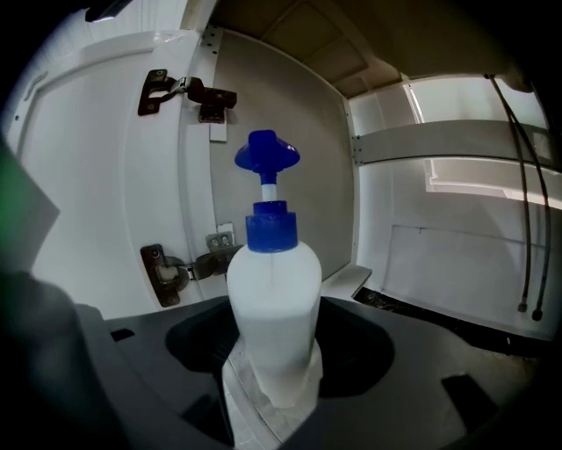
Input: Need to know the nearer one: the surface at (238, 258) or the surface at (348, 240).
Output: The surface at (238, 258).
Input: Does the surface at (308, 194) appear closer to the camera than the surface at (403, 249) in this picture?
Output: Yes.
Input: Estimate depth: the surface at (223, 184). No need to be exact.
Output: Around 13 cm.
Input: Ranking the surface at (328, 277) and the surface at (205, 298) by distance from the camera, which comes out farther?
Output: The surface at (328, 277).
